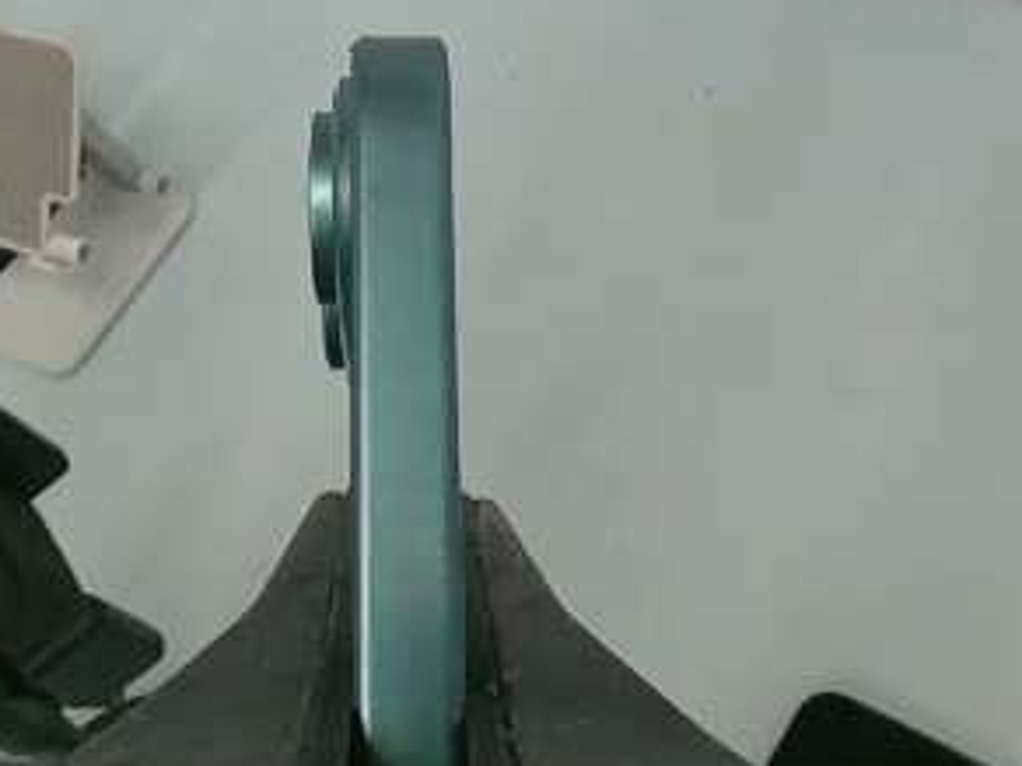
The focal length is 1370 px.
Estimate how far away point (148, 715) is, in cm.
8.8
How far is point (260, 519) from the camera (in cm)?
54.5
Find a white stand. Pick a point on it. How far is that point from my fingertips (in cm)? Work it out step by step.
Where the fingertips would meet: at (414, 525), depth: about 14.9 cm
White stand: at (78, 281), depth: about 63.7 cm
Ahead = object depth - fingertip depth = 63.7 - 14.9 = 48.8 cm
Right of the fingertips: about -16.0 cm
Down from the fingertips: about -5.8 cm
Distance = sqrt(ahead^2 + right^2 + down^2) = sqrt(48.8^2 + (-16.0)^2 + (-5.8)^2) = 51.7 cm
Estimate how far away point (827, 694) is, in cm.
45.2
